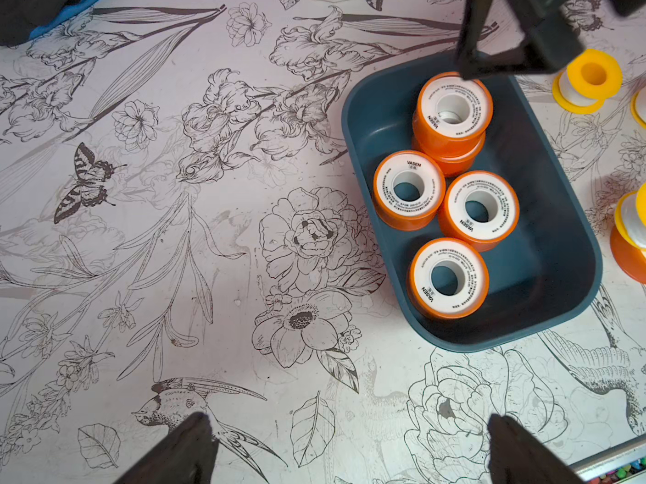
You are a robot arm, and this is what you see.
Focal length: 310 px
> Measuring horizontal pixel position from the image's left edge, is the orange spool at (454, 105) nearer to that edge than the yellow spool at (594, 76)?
yes
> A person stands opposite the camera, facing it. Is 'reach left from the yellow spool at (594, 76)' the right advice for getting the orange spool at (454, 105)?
no
